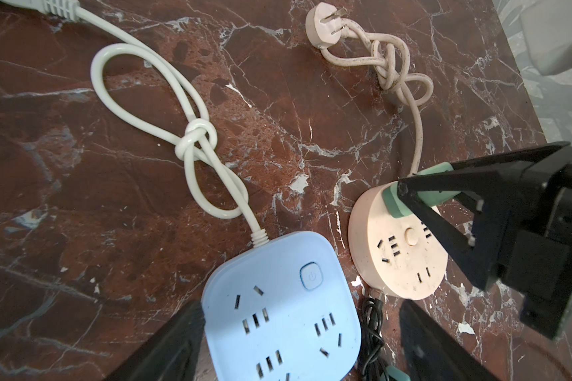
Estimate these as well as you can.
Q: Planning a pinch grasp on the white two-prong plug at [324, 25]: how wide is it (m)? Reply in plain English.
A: Width-wise, the white two-prong plug at [324, 25] comes in at 0.04 m.
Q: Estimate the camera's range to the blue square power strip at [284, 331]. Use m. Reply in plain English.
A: The blue square power strip at [284, 331] has a depth from the camera of 0.14 m.
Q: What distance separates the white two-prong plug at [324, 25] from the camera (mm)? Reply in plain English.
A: The z-distance from the camera to the white two-prong plug at [324, 25] is 222 mm.
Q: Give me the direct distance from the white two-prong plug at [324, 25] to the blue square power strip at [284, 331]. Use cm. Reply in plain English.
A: The Euclidean distance from the white two-prong plug at [324, 25] to the blue square power strip at [284, 331] measures 25 cm.
